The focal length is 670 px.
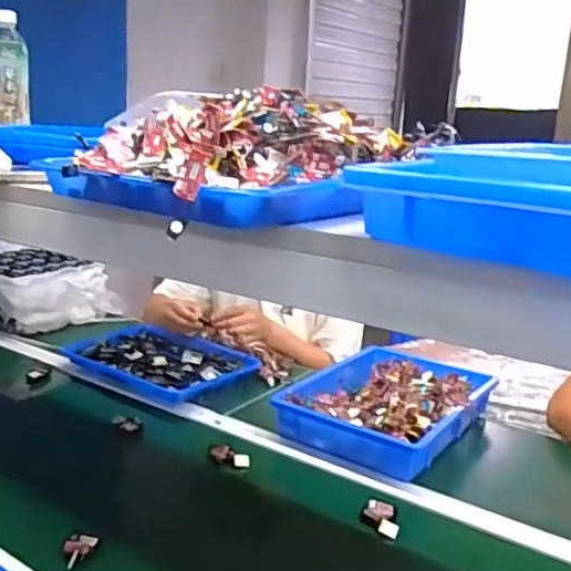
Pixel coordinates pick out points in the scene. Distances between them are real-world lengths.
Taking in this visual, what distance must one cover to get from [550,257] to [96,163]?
0.279 meters

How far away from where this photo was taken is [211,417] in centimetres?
106.1

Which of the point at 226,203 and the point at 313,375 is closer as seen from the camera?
the point at 226,203

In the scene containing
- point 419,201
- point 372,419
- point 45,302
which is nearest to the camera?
point 419,201

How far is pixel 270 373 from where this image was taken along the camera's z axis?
1206mm

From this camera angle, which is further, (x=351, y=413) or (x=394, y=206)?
(x=351, y=413)

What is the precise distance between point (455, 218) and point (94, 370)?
940 mm

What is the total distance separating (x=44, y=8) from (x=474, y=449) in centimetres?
145.1

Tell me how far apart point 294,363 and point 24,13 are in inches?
42.40

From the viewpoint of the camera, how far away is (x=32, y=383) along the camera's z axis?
115.2 centimetres

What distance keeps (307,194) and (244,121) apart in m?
0.083

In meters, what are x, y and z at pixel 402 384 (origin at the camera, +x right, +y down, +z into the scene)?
(0.184, 0.158, 1.089)

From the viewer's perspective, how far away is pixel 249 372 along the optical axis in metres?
1.173

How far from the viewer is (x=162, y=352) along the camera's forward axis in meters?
1.216

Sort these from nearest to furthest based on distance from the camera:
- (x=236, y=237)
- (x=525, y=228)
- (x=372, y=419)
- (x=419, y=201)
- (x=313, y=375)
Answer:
(x=525, y=228)
(x=419, y=201)
(x=236, y=237)
(x=372, y=419)
(x=313, y=375)

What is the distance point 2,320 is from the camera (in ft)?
4.335

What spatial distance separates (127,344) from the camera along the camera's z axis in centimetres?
123.3

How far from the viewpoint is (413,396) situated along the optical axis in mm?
1042

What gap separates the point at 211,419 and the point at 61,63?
3.986ft

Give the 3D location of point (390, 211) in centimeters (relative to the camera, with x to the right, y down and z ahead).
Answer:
(5.9, -4.2, 38.8)

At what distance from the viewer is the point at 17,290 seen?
1.312 metres

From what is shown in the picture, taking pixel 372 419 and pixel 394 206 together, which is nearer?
pixel 394 206

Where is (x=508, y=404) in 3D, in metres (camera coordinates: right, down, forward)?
(0.440, 0.237, 1.376)
